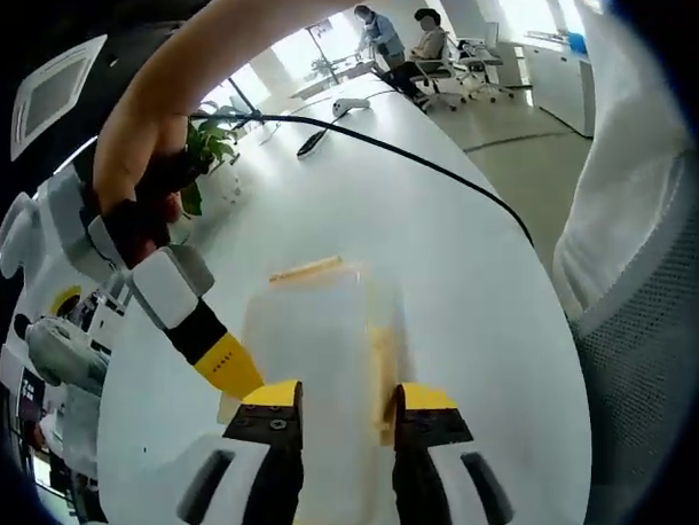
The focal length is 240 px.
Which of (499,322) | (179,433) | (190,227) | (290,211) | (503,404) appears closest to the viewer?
(503,404)

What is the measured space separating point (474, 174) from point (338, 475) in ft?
1.176

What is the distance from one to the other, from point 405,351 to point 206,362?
146 mm

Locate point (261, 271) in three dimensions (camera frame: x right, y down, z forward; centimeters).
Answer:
(-13.0, 1.2, 34.3)

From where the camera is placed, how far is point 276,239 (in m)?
0.378

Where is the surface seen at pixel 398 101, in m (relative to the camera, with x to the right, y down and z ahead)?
(0.144, -0.484, 0.600)

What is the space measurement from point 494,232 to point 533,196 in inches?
54.23

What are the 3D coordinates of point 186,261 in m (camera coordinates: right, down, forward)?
(-0.081, -0.001, 0.101)

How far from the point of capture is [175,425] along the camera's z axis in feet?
0.745

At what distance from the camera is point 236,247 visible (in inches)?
17.10

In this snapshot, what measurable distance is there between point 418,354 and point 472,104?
3.055m

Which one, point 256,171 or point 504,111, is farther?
point 504,111

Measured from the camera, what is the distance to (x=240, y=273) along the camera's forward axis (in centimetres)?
36.9

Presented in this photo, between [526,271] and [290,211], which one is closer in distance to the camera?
[526,271]

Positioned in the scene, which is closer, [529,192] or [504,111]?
[529,192]

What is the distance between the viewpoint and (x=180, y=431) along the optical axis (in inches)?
8.56

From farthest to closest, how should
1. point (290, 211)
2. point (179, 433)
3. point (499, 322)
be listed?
1. point (290, 211)
2. point (179, 433)
3. point (499, 322)

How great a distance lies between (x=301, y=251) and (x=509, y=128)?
2.285m

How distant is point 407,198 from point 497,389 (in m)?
0.242

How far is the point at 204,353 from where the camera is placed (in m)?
0.097

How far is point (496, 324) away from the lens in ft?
0.525

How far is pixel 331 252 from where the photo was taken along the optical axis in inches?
11.72

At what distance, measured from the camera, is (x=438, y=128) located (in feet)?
1.279
